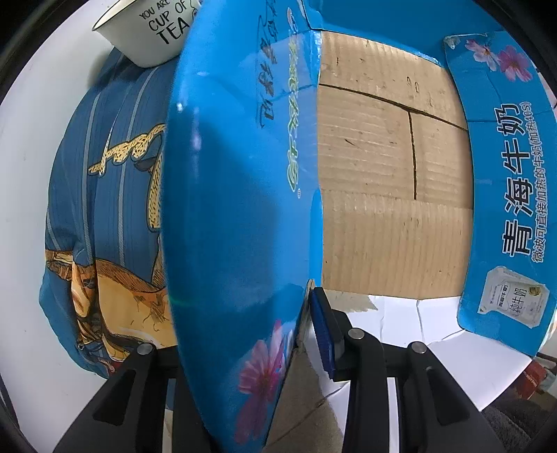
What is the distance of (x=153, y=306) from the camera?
20.6 cm

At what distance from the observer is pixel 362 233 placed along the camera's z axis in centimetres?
26.5

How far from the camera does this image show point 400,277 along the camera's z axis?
26.7cm

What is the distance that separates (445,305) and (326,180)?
0.932 ft

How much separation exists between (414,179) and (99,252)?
0.429 meters

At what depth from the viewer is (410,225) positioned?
262mm

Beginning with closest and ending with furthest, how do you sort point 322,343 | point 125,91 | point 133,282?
point 322,343, point 125,91, point 133,282

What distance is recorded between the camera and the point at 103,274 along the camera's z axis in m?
0.197

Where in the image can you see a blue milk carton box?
(236,194)

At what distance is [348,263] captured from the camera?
0.268 m

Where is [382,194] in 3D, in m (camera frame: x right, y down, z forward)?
(0.141, -0.056, 0.260)

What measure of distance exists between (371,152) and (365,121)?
0.047 m

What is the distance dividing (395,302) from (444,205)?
0.554 feet

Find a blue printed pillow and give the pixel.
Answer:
(104, 216)

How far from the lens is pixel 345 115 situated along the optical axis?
0.249 metres

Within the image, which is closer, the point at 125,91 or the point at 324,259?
the point at 125,91

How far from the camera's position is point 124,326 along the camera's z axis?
0.204 meters

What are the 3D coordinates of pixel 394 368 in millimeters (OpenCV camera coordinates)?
(47, 53, 64)

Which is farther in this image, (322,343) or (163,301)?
(163,301)
